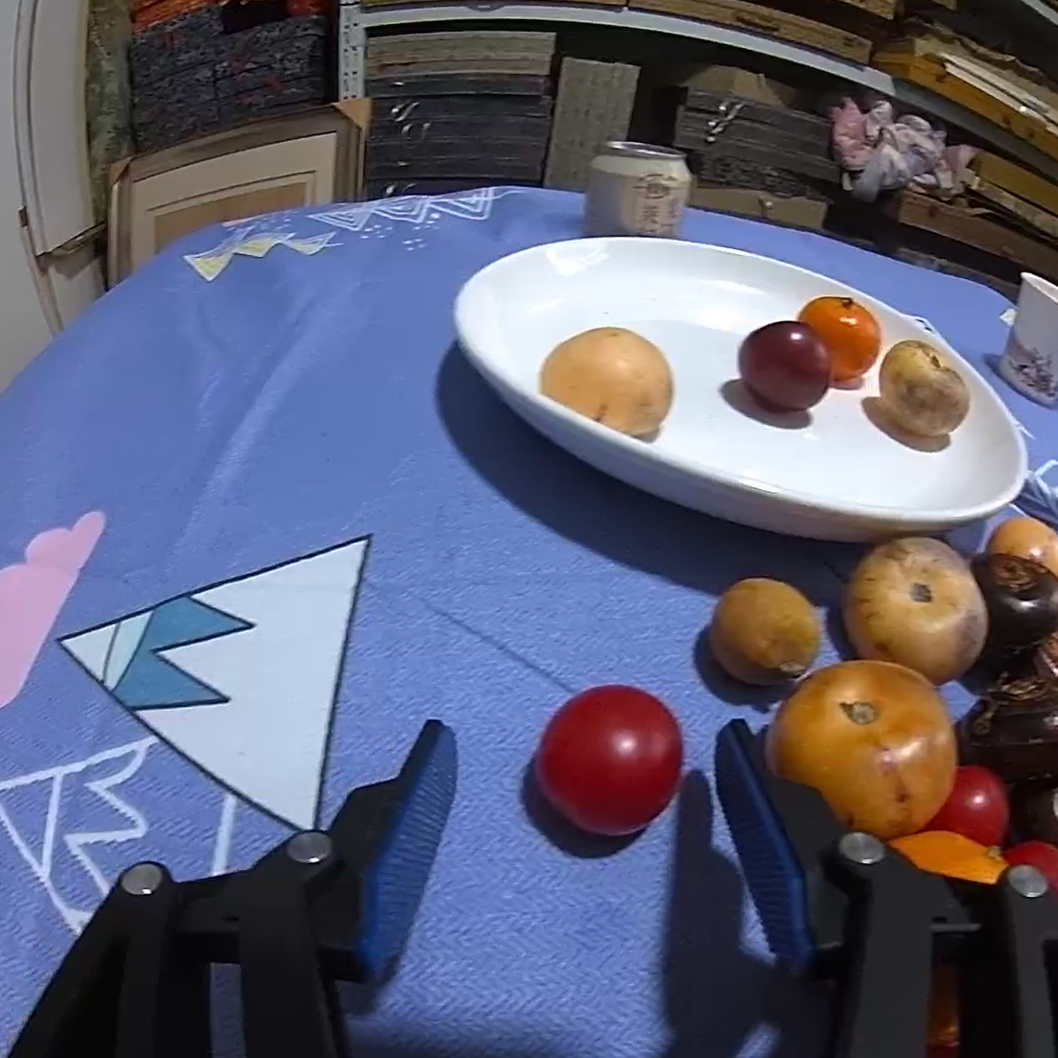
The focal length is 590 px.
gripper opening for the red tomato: 3.0 cm
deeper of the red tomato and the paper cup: the paper cup
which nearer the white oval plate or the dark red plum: the dark red plum
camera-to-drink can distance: 28.8 cm
